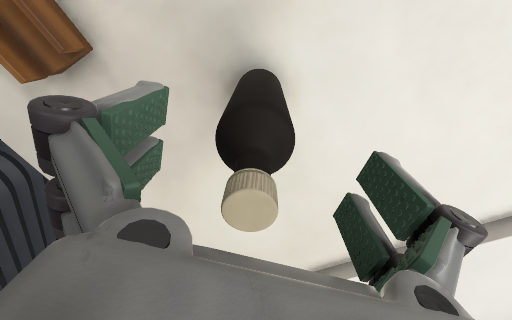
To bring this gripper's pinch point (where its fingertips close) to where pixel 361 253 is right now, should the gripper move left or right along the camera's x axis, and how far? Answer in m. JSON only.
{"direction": "right", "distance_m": 0.049}

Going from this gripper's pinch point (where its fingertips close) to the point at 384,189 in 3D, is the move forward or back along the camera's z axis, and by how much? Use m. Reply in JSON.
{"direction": "back", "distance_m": 0.021}

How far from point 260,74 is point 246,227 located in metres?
0.21

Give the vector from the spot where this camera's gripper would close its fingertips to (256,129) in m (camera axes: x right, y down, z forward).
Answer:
(-0.003, -0.022, 0.029)

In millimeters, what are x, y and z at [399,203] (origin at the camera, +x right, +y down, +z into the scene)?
(62, 19, 97)

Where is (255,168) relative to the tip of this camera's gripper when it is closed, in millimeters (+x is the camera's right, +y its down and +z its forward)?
(-4, 5, 2)

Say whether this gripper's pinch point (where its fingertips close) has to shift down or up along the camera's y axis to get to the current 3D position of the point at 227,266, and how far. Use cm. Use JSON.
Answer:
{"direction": "down", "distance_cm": 1.7}

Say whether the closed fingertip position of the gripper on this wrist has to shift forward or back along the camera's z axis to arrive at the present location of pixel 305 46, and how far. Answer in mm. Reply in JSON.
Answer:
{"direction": "forward", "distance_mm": 179}

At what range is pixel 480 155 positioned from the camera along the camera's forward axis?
382mm

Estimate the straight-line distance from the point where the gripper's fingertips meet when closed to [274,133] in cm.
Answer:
3.9

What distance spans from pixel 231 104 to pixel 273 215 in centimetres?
10.9

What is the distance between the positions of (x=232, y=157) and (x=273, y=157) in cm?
2.9

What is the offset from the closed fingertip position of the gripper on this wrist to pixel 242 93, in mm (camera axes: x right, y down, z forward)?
(-16, -60, 75)

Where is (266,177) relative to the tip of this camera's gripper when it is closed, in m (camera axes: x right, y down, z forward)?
(0.002, 0.010, -0.006)

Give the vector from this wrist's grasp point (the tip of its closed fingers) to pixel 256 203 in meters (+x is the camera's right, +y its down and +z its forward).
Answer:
(-0.003, 0.022, -0.017)

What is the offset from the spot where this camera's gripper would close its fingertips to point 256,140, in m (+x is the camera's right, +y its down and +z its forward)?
(-0.003, -0.013, 0.025)

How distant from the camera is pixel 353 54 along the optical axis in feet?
1.02

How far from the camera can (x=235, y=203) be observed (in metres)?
0.11

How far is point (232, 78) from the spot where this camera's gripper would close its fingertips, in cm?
23.9

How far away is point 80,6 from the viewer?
29.3 cm
